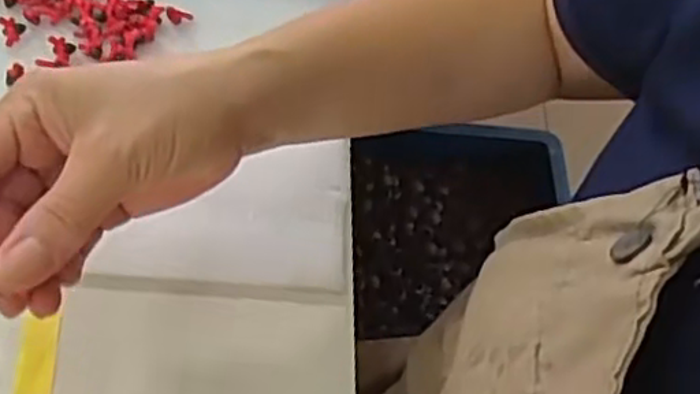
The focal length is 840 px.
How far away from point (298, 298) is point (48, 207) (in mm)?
137

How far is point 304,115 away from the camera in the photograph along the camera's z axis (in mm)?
351

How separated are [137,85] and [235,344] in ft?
0.417

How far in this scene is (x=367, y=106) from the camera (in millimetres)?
375

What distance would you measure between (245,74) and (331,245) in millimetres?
112

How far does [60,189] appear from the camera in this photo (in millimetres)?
281

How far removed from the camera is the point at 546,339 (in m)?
0.255

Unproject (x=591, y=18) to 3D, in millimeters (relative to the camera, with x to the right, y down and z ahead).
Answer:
(93, -69, 337)

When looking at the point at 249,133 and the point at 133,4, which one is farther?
the point at 133,4

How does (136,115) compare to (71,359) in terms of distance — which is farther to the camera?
(71,359)

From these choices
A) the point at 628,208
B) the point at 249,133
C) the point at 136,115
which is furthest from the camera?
the point at 249,133

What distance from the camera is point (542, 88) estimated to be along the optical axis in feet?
1.375

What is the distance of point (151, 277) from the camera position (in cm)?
37.4

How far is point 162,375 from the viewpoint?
0.352 m

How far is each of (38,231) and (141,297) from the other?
0.323ft

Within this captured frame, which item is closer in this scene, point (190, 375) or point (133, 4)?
point (190, 375)

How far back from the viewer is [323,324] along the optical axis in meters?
0.379

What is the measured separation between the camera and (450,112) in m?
0.410

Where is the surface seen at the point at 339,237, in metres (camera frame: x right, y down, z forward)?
(-0.005, 0.019, 0.405)

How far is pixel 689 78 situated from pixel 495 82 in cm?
15.1

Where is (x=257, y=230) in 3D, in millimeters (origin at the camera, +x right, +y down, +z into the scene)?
(-44, 16, 396)

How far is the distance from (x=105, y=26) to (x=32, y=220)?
20.3 centimetres

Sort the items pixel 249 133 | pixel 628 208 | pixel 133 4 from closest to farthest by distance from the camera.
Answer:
pixel 628 208 → pixel 249 133 → pixel 133 4
